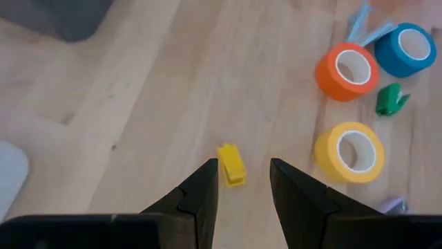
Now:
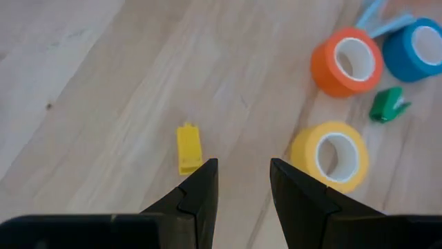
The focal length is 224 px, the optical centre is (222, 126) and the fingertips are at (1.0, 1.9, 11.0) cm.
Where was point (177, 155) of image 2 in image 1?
[223, 171]
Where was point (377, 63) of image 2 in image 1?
[372, 66]
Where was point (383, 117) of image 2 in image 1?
[388, 111]
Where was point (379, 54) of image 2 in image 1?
[373, 59]
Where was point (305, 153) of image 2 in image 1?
[328, 152]
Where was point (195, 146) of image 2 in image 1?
[237, 161]
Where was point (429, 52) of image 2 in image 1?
[416, 50]
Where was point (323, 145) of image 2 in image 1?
[342, 143]
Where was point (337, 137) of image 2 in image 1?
[352, 134]
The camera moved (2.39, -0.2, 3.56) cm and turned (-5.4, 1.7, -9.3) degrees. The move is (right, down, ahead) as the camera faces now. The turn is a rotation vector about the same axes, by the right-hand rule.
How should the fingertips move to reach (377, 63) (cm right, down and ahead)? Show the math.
Same point in image 1: (372, 66)
Lens distortion: small
Corrected for the turn = (372, 66) rotated by (5.4, -1.7, 9.3) degrees = (376, 69)
Disparity in y = 69 − 63 = 6 px, too small to triangulate
Depth ≈ 21.0 cm
Right of the camera ≈ 14.7 cm
Down from the camera ≈ -6.0 cm
Offset = (right, down, depth) − fingertips = (14.7, -6.0, 21.0) − (1.0, 1.9, 11.0) = (13.7, -7.9, 10.0) cm
Would the fingertips close on that exact spot? no
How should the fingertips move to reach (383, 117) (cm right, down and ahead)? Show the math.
Same point in image 1: (388, 111)
Lens distortion: small
Corrected for the turn = (388, 111) rotated by (5.4, -1.7, 9.3) degrees = (381, 116)
Disparity in x = 381 − 383 = -2 px, too small to triangulate
Depth ≈ 21.8 cm
Right of the camera = (x − centre x) × depth ÷ focal length = (383 − 222) × 21.8 ÷ 224 = 15.7 cm
Down from the camera = (y − centre y) × depth ÷ focal length = (117 − 126) × 21.8 ÷ 224 = -0.9 cm
Offset = (right, down, depth) − fingertips = (15.7, -0.9, 21.8) − (1.0, 1.9, 11.0) = (14.7, -2.8, 10.8) cm
Would the fingertips close on that exact spot? no
